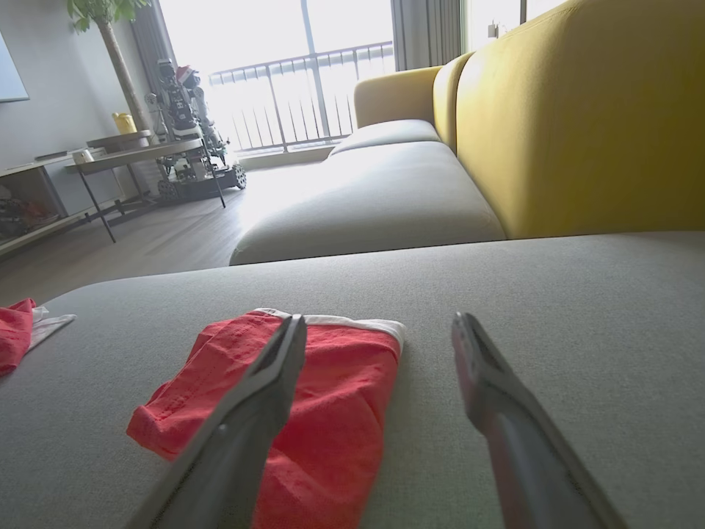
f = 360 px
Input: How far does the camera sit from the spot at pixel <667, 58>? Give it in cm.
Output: Estimated at 43.8 cm.
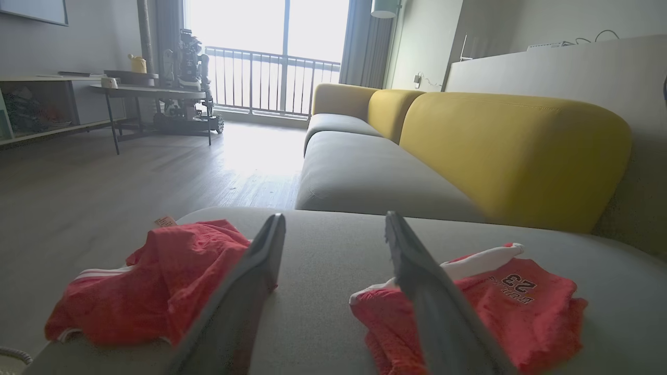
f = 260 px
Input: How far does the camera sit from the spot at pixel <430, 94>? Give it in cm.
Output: Estimated at 143.8 cm.
